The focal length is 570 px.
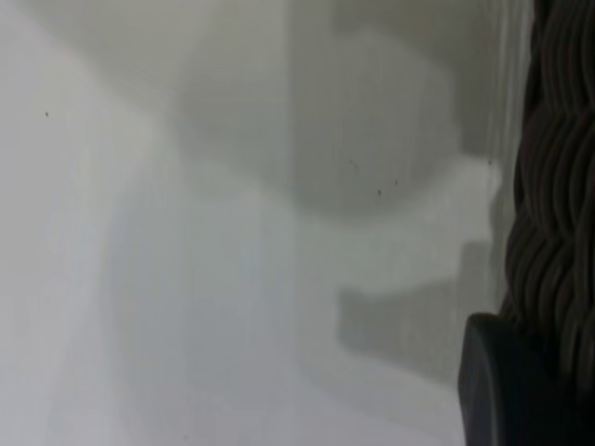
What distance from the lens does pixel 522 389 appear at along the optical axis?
0.096 m

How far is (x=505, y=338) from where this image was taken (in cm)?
11.4

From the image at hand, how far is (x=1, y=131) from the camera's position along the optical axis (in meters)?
0.247

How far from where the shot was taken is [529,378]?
0.328 feet

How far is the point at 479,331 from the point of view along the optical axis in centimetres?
11.9
